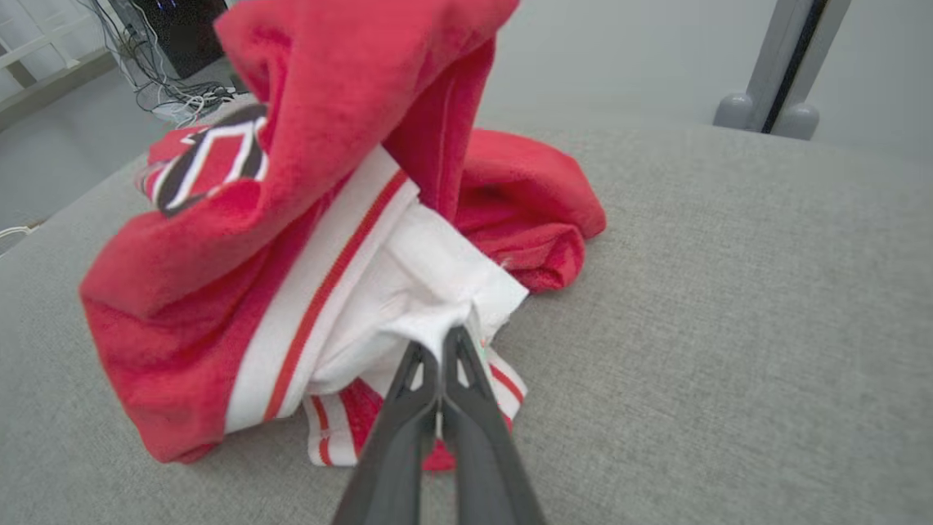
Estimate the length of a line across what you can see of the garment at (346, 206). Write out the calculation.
Real size ≈ 16.0 cm
Edge pixels: (84, 308), (522, 139)
Size in the image = √((522 - 84)² + (308 - 139)²) = 469 px
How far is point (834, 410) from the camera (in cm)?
12.9
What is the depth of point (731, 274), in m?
0.17
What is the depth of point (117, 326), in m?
0.11
